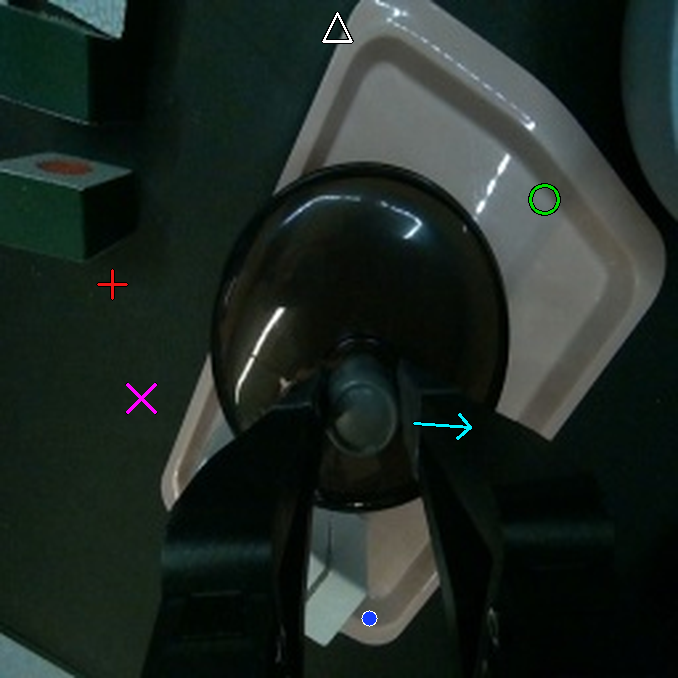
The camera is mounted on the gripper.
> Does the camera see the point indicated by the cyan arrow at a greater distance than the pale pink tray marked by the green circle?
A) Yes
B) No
B)
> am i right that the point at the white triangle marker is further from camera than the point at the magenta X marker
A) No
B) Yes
A)
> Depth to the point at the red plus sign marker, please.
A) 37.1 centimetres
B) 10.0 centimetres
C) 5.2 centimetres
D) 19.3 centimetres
D)
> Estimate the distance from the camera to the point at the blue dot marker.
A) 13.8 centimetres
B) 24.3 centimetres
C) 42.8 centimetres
B)
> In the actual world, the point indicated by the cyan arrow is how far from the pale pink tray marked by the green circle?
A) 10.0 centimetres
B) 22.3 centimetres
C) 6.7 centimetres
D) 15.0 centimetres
A)
